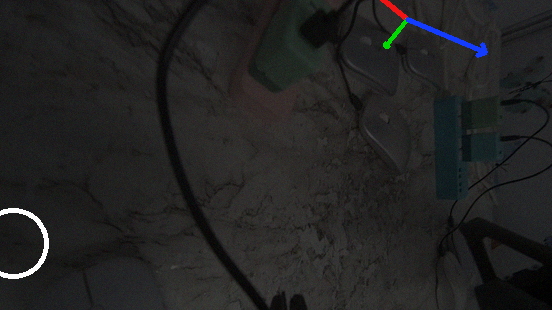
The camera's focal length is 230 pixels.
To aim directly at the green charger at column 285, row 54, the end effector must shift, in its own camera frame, up.
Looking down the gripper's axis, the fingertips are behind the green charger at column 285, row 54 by 77mm.
